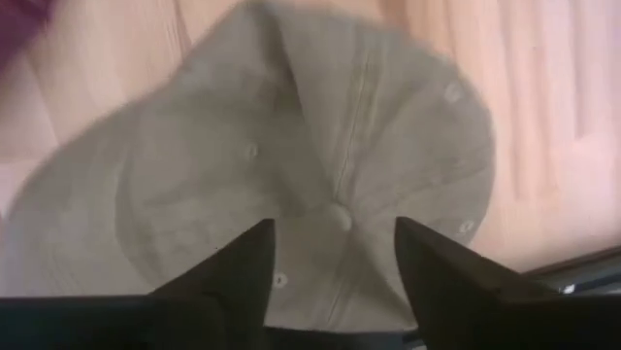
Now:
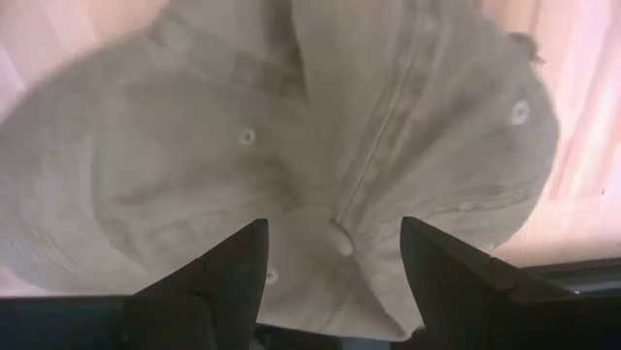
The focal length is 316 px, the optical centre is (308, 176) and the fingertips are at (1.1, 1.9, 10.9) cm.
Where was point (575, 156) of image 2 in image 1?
[522, 158]
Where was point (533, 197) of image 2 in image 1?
[488, 168]
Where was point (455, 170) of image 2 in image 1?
[418, 145]
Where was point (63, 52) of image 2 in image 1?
[96, 111]
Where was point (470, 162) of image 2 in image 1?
[430, 137]
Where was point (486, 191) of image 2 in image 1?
[448, 162]
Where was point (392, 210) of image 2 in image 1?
[378, 185]
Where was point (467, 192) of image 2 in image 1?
[433, 165]
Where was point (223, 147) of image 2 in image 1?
[230, 160]
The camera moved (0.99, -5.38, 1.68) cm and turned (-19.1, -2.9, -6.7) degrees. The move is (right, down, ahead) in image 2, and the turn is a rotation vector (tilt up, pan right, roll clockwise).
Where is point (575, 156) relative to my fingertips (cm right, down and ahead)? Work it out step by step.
In image 1: (522, 158)
Lens distortion: small
Without the rotation = (522, 158) rotated by (19.1, 2.9, 6.7) degrees = (569, 73)
Parallax in y = 73 − 156 = -83 px
Pixels from centre = 73 − 176 = -103 px
Depth = (focal length × move down − pixels from centre × move ahead) / parallax = (316 × (-5.38) − (-103) × 1.68) / (-83) = (-1700.08 − (-173.04)) / (-83) = -1527.04 / (-83) = 18.4 cm
Right of the camera ≈ 15.8 cm
Down from the camera ≈ -1.2 cm
Offset = (right, down, depth) − fingertips = (15.8, -1.2, 18.4) − (1.1, 1.9, 10.9) = (14.7, -3.1, 7.5) cm
Between the fingers? no
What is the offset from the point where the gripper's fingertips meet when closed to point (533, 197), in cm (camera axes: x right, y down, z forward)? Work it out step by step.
In image 1: (488, 168)
Lens distortion: small
Without the rotation = (488, 168) rotated by (19.1, 2.9, 6.7) degrees = (527, 81)
Parallax in y = 81 − 197 = -116 px
Pixels from centre = 81 − 176 = -95 px
Depth = (focal length × move down − pixels from centre × move ahead) / parallax = (316 × (-5.38) − (-95) × 1.68) / (-116) = (-1700.08 − (-159.6)) / (-116) = -1540.48 / (-116) = 13.3 cm
Right of the camera = (x − centre x) × depth / focal length = (533 − 308) × 13.3 / 316 = 9.5 cm
Down from the camera = (y − centre y) × depth / focal length = (197 − 176) × 13.3 / 316 = 0.9 cm
Offset = (right, down, depth) − fingertips = (9.5, 0.9, 13.3) − (1.1, 1.9, 10.9) = (8.4, -1.0, 2.4) cm
Between the fingers? no
